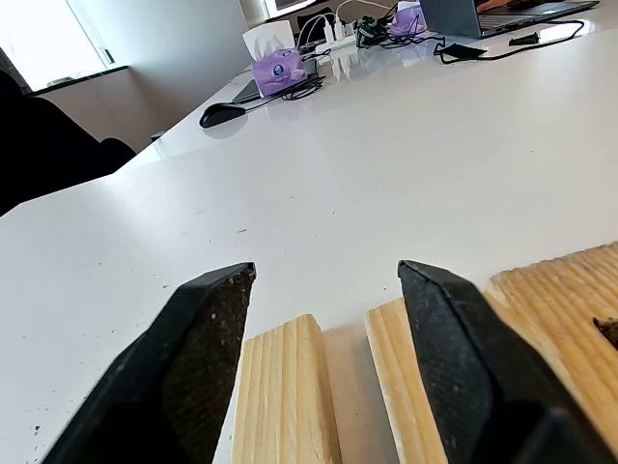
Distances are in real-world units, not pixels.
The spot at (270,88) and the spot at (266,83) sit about 1.4 centimeters from each other.
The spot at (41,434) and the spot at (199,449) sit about 16.8 centimeters from each other.
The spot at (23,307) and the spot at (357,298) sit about 30.9 centimeters from each other.
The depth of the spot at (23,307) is 26.8 centimeters.
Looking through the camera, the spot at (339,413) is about 13.0 centimeters away.
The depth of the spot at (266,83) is 72.6 centimeters.
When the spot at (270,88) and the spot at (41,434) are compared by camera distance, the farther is the spot at (270,88).
